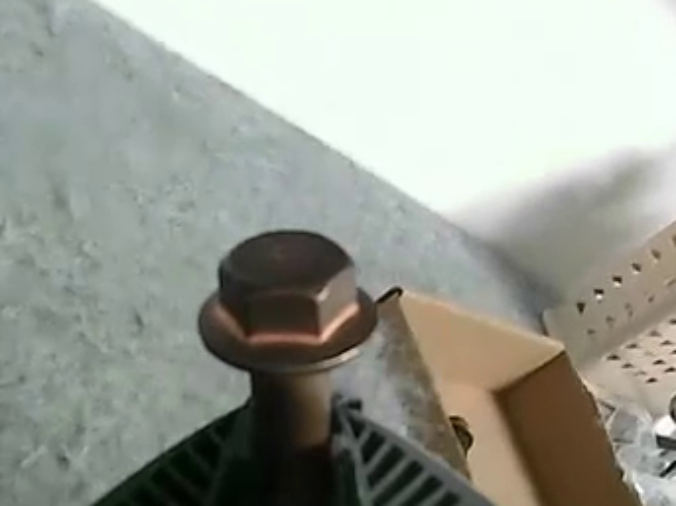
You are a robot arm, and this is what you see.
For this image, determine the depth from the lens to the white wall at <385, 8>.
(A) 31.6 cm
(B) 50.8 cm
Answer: (B)
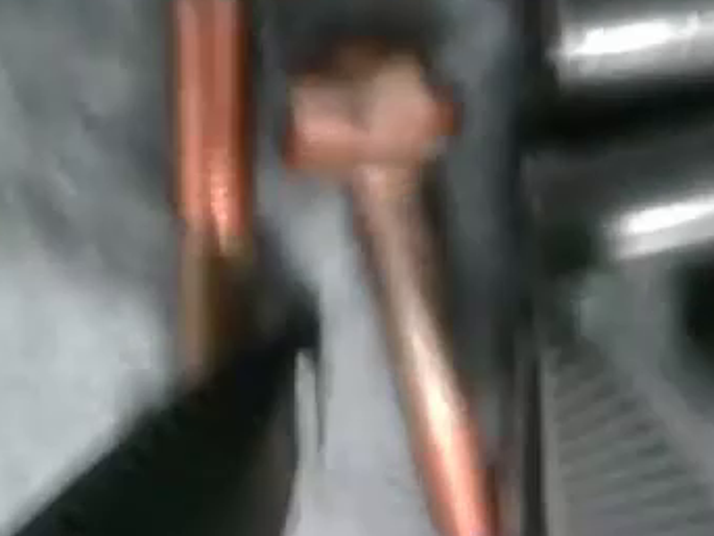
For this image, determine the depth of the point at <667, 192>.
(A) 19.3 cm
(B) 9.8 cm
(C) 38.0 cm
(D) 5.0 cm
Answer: (B)
